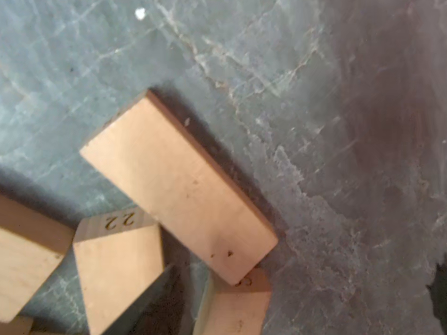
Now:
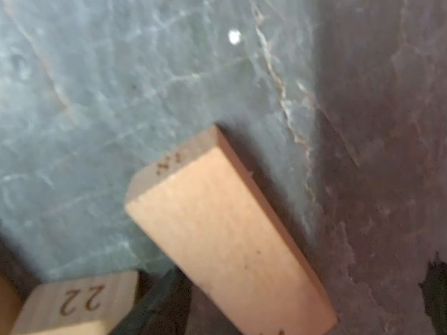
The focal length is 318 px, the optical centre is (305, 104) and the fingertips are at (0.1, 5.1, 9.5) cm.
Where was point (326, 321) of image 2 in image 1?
[269, 240]
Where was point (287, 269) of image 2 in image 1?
[223, 196]
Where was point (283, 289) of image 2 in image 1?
[224, 213]
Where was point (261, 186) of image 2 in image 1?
[196, 127]
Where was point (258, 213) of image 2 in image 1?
[189, 149]
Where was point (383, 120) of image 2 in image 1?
[287, 54]
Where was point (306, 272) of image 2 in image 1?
[241, 197]
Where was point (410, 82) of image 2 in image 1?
[300, 18]
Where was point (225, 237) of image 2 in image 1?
[165, 171]
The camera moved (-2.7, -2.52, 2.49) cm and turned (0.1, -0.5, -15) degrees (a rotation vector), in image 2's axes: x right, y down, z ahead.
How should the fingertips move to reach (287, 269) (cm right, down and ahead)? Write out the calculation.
Same point in image 1: (223, 196)
Lens distortion: small
Without the rotation = (223, 196) rotated by (-0.1, 0.5, 15) degrees = (205, 172)
Parallax in y = 172 − 269 = -97 px
Pixels from centre = 172 − 104 = 68 px
Depth = (focal length × move down − pixels from centre × move ahead) ÷ parallax = (318 × (-2.52) − 68 × 2.49) ÷ (-97) = (-801.36 − 169.32) ÷ (-97) = -970.68 ÷ (-97) = 10.0 cm
Right of the camera ≈ -0.6 cm
Down from the camera ≈ 4.8 cm
Offset = (right, down, depth) − fingertips = (-0.6, 4.8, 10.0) − (0.1, 5.1, 9.5) = (-0.7, -0.3, 0.5) cm
Is that point where the fingertips would close? maybe
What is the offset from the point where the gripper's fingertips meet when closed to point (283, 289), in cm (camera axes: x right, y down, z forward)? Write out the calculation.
Same point in image 1: (224, 213)
Lens distortion: small
Without the rotation = (224, 213) rotated by (-0.1, 0.5, 15) degrees = (201, 189)
Parallax in y = 189 − 289 = -100 px
Pixels from centre = 189 − 104 = 85 px
Depth = (focal length × move down − pixels from centre × move ahead) ÷ parallax = (318 × (-2.52) − 85 × 2.49) ÷ (-100) = (-801.36 − 211.65) ÷ (-100) = -1013.01 ÷ (-100) = 10.1 cm
Right of the camera ≈ -0.7 cm
Down from the camera ≈ 5.5 cm
Offset = (right, down, depth) − fingertips = (-0.7, 5.5, 10.1) − (0.1, 5.1, 9.5) = (-0.8, 0.4, 0.6) cm
Is that point where the fingertips would close? yes
